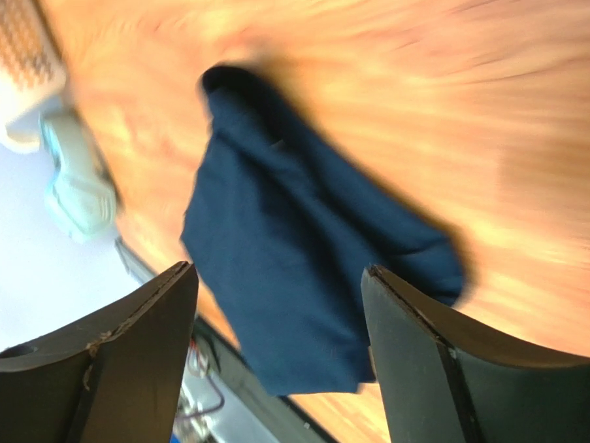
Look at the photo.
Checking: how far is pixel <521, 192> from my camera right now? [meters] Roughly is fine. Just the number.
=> 0.15
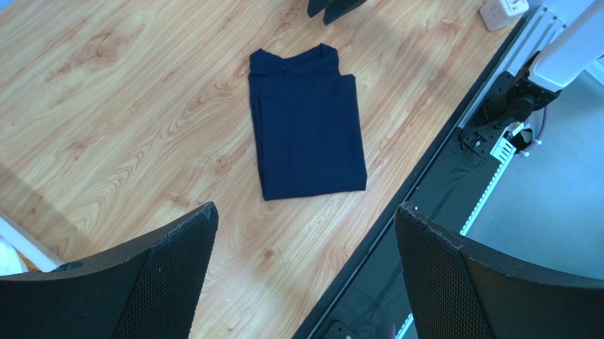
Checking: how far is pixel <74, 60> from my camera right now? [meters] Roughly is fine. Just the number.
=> 0.50
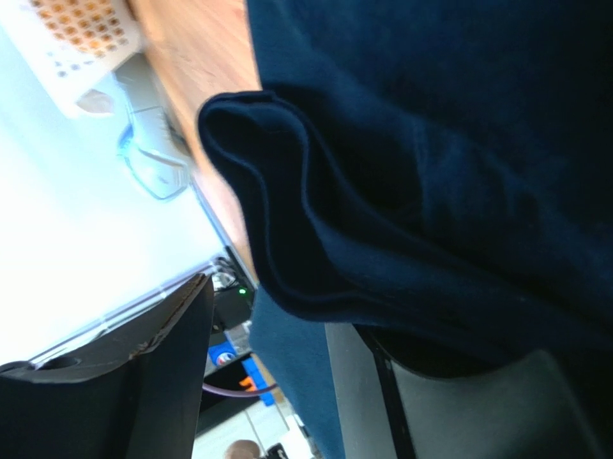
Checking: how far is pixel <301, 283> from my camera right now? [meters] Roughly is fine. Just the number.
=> 0.10
